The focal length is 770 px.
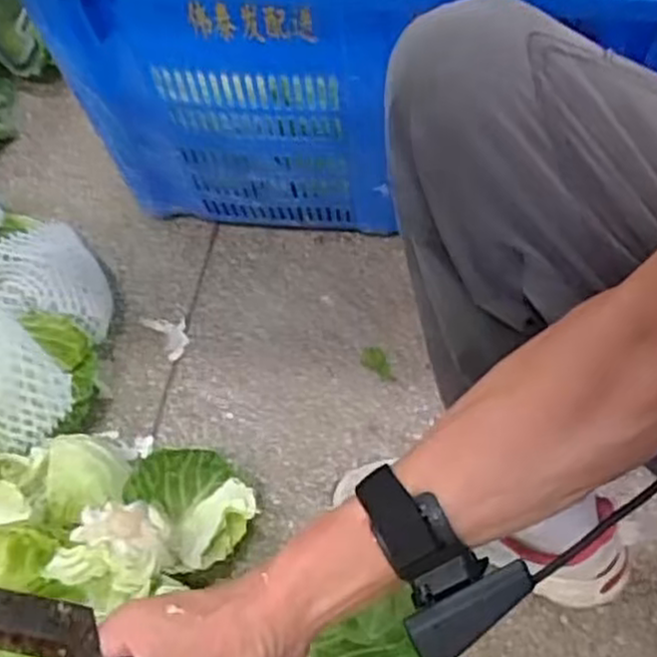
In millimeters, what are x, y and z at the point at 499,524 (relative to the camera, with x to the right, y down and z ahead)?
(87, 100, 375)

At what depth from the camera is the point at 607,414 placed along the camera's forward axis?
0.360 metres

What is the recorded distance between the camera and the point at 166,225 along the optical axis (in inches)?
37.54

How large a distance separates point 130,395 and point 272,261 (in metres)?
0.226

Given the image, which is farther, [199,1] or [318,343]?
[318,343]

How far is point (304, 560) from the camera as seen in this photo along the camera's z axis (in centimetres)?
37.1

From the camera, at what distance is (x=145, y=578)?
0.668m

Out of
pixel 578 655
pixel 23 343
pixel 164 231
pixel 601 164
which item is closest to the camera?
pixel 601 164

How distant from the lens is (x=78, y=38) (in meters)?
0.700

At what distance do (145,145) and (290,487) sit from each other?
38.6 centimetres

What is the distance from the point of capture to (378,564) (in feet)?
1.206

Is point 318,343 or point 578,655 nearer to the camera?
point 578,655

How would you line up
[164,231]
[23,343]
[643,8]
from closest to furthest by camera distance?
[643,8] → [23,343] → [164,231]

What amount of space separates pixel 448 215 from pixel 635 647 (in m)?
0.477

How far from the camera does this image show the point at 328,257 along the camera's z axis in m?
0.912

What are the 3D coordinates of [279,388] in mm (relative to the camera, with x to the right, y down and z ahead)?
(-51, 67, 826)

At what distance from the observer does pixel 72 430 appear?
797 millimetres

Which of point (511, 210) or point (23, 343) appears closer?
point (511, 210)

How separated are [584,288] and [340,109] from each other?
0.393 m

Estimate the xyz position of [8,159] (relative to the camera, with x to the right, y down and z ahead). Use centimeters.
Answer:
(-41.8, -21.9, 104.6)

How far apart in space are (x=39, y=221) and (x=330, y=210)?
35.9 cm

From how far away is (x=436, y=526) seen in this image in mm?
365

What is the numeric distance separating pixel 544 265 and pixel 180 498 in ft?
1.560
